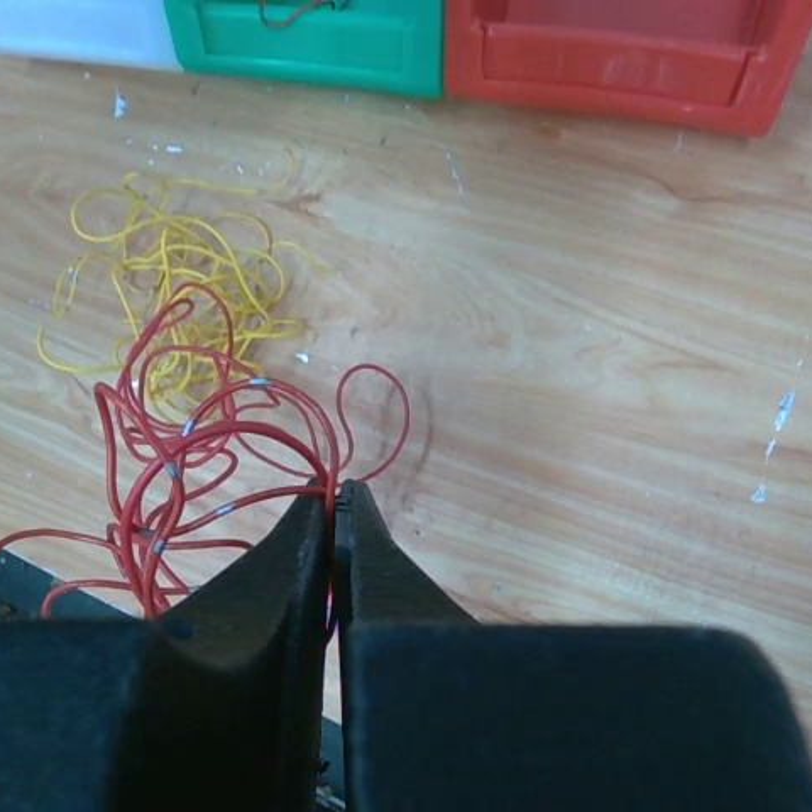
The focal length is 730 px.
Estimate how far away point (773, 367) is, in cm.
26.9
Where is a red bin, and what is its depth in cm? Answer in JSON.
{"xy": [662, 60], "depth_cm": 25.1}
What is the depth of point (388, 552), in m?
0.10
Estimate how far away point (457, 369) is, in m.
0.30
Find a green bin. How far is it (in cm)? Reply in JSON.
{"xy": [367, 43], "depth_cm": 28.4}
